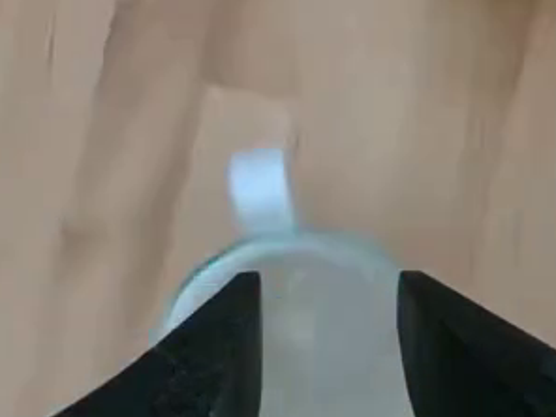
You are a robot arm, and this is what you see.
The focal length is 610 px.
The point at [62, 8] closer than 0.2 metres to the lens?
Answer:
Nope
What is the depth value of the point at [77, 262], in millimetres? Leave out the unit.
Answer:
280
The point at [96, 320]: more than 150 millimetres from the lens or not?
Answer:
Yep
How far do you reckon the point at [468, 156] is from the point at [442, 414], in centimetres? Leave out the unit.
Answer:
19.5
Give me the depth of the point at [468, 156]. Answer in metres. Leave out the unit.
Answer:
0.265
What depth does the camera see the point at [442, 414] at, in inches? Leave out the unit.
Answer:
3.4
